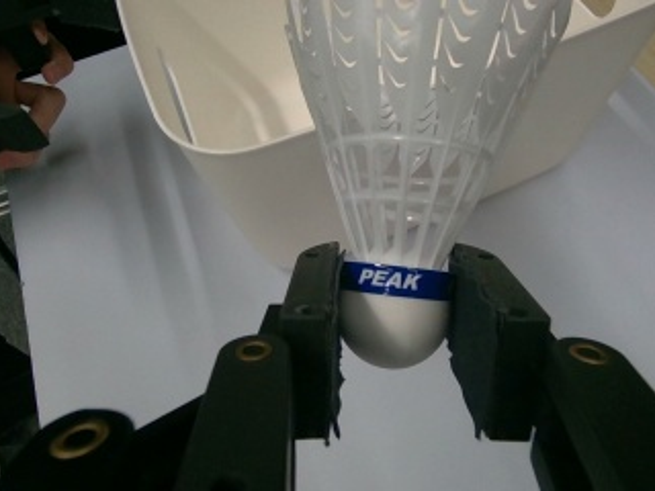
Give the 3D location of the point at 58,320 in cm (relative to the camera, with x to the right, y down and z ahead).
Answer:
(-18.3, 5.1, 31.0)

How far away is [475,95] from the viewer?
0.07m

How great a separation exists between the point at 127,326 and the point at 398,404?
185 mm

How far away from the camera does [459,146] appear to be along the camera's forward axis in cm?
7.0

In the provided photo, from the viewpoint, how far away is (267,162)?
0.18m

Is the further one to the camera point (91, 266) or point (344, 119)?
point (91, 266)

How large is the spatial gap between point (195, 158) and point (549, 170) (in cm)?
25.7

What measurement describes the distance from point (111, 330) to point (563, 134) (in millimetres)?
317

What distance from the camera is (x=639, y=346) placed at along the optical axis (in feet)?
0.86

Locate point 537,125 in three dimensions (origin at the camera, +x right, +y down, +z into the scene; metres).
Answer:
(0.116, -0.066, 0.239)

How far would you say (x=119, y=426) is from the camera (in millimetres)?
57

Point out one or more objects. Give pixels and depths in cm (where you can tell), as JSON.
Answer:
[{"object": "blue band", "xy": [394, 279]}, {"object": "white plastic shuttlecock", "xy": [418, 131], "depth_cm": 6.9}]

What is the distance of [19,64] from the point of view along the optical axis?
286mm

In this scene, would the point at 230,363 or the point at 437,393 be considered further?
the point at 437,393

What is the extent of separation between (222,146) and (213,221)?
5.5cm

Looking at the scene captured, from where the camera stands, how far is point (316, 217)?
0.777 feet

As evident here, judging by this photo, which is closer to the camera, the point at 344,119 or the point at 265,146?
the point at 344,119

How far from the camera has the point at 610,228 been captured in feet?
0.97
